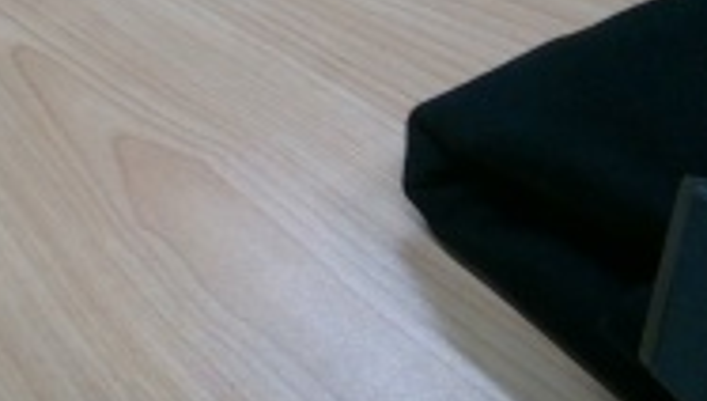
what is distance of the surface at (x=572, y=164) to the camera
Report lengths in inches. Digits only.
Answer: 5.9
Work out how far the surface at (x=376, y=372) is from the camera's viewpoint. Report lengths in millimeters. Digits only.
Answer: 154
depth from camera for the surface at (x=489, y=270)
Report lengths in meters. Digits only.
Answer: 0.167
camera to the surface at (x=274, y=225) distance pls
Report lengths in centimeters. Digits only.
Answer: 18.0
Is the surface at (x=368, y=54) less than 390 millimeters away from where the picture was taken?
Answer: yes
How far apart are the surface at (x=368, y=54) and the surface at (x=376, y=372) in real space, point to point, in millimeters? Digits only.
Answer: 102
